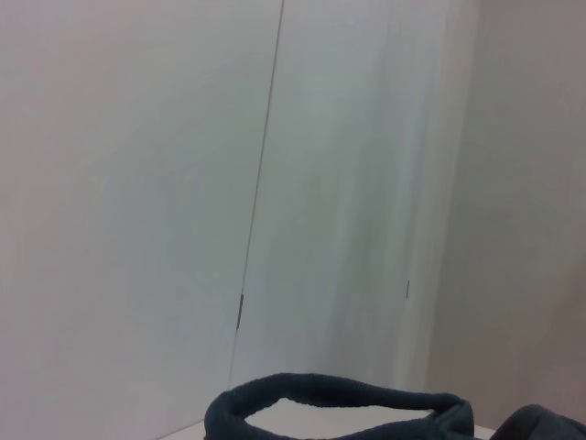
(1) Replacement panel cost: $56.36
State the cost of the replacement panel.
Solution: The replacement panel costs $56.36.
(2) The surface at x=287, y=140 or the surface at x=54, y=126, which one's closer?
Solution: surface at x=54, y=126
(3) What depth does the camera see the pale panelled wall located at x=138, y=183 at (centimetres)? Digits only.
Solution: 50.5
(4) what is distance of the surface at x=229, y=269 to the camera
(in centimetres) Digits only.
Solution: 65.0
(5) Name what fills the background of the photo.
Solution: Plain pale panels
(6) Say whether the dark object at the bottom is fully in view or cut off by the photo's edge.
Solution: Cut off by the edge
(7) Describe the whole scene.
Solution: Tall, pale, smooth panels fill most of the view, with a thin seam running down between two of them and a couple of short dark marks. At the bottom edge, a dark, rounded, loop-like object is partly in view, with another dark shape at the lower right.
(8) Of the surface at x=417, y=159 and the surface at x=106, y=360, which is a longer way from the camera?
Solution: surface at x=417, y=159
